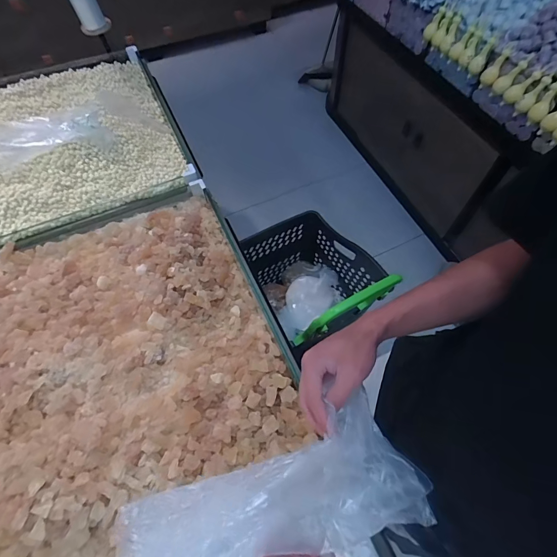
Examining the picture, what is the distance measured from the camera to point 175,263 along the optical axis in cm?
82.1

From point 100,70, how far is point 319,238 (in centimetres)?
104.3

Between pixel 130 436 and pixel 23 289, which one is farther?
pixel 23 289

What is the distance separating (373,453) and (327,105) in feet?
8.400

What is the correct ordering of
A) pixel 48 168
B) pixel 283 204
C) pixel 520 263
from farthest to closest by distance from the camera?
1. pixel 283 204
2. pixel 48 168
3. pixel 520 263

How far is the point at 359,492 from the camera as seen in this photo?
0.404m

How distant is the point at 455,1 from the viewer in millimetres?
1127

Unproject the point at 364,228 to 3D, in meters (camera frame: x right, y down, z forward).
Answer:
(0.460, -0.275, 1.799)

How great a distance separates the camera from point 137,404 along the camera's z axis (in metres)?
0.687

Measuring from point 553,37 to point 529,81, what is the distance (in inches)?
5.01

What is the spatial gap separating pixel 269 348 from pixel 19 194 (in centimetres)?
78.9

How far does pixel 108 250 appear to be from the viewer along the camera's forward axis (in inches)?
34.46

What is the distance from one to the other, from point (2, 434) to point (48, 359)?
135 mm

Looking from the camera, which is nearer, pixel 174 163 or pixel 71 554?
pixel 71 554

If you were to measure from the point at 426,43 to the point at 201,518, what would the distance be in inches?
66.24

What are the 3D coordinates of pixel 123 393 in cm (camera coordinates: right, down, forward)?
(-30.3, 22.1, 70.0)

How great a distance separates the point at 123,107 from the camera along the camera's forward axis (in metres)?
1.120

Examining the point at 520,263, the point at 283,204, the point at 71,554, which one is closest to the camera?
the point at 520,263

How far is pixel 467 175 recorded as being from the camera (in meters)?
1.348

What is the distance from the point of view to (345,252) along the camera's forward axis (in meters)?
1.186

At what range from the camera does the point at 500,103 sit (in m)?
1.124

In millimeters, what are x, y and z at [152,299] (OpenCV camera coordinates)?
(-283, 42, 781)

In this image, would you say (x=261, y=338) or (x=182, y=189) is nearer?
(x=261, y=338)
